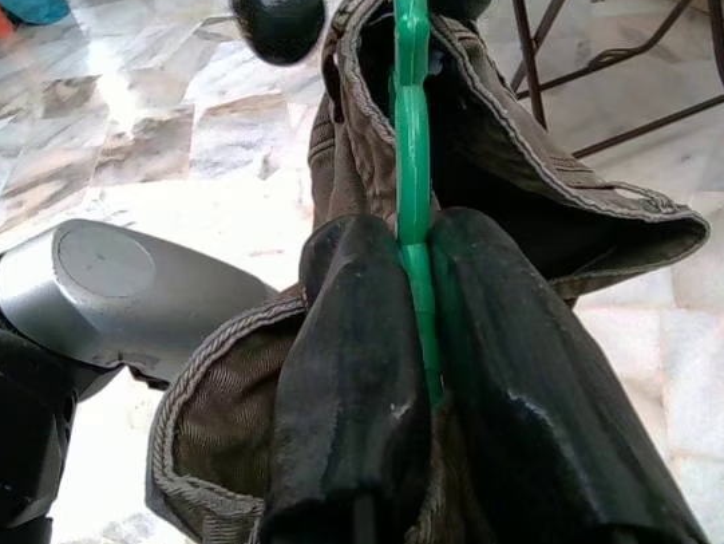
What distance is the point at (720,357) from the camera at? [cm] Approximately 84.1 centimeters.
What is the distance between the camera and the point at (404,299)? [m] Approximately 0.068 meters.
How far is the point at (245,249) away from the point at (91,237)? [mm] Approximately 885 millimeters.
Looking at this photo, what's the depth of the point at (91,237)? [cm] Approximately 28.8 centimeters.
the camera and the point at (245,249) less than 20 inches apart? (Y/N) N.
